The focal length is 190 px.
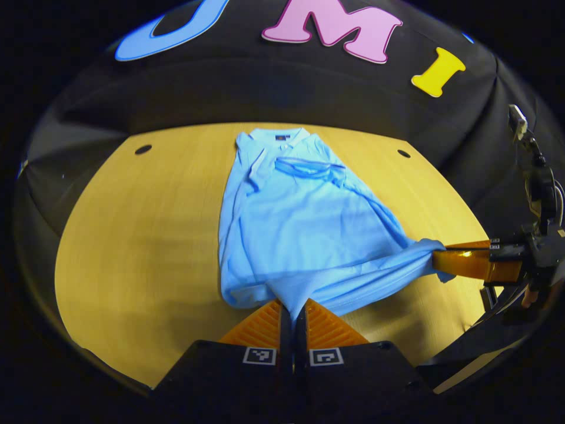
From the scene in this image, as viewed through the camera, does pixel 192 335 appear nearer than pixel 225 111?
Yes

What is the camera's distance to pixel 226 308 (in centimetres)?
19.0

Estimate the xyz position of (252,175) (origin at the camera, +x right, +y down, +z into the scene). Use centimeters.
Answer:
(-5.4, -7.2, 32.4)

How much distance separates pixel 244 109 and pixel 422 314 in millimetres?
673

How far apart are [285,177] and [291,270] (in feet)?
0.666

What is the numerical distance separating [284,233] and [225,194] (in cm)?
12.7

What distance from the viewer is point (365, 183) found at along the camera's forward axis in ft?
1.265

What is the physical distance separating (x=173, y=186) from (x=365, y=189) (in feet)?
1.242

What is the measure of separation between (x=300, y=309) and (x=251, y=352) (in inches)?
2.41

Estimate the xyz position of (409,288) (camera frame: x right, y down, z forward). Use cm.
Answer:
(19.4, 13.4, 22.0)

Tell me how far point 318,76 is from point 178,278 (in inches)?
22.80

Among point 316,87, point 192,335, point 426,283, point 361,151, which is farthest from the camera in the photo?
point 361,151

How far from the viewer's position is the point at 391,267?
15.8 centimetres

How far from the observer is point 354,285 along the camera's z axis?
0.148 meters

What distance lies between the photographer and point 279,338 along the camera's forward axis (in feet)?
0.266

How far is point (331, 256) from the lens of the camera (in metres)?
0.253

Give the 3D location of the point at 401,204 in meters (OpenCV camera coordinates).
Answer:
(0.258, -0.020, 0.353)

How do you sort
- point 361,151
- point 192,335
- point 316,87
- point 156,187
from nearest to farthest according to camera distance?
point 192,335 → point 156,187 → point 316,87 → point 361,151

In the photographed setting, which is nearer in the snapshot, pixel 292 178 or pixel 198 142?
pixel 292 178

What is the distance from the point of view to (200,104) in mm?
415

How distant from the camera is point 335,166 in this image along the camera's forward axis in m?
0.351

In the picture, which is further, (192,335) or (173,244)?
(173,244)

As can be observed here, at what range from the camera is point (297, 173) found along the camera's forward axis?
35.6 cm
